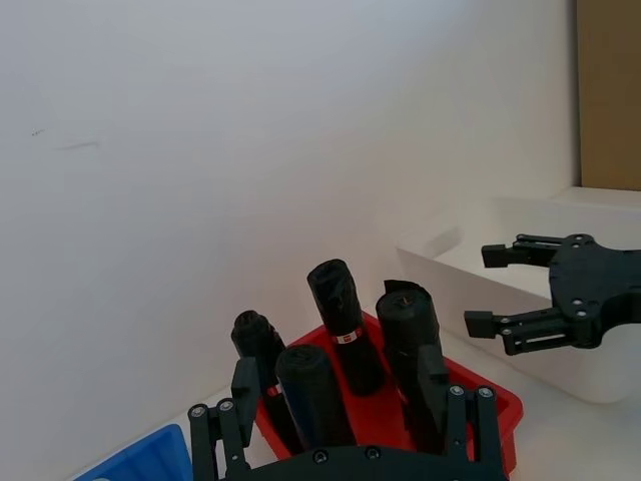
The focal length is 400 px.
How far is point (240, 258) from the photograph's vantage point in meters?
0.521

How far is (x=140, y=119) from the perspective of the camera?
1.435 feet

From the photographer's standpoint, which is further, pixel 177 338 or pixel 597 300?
pixel 177 338

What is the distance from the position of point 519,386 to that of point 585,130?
1.969 ft

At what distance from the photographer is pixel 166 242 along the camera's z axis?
472 millimetres

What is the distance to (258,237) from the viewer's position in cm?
52.8

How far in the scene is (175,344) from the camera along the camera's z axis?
49.8 centimetres

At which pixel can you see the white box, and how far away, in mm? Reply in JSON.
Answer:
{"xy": [562, 371], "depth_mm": 366}

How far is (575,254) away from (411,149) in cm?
38.8

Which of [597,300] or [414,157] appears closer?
[597,300]

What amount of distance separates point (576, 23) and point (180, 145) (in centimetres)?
77.4

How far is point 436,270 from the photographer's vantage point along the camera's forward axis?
46.9 cm

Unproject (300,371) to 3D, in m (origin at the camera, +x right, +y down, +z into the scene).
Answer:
(-0.015, 0.095, 0.273)

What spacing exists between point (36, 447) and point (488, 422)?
512 mm

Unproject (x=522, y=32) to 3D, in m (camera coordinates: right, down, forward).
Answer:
(0.354, -0.357, 0.690)

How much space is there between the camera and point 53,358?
43.4cm

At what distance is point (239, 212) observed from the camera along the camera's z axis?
1.673 ft

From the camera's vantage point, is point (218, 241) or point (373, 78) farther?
point (373, 78)
